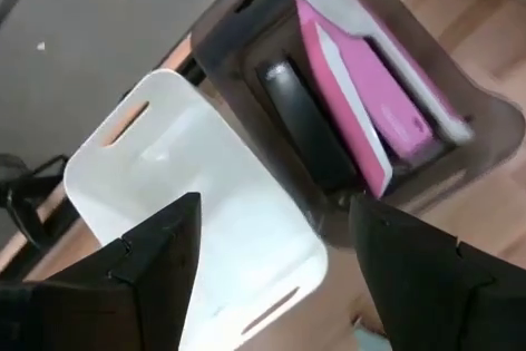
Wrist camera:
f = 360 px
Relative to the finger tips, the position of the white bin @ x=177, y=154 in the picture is higher.
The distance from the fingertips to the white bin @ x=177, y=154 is 25.6 centimetres.
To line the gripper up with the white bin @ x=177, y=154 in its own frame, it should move 7.5 centimetres left and 6.6 centimetres down.
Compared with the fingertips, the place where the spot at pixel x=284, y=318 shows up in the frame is lower.
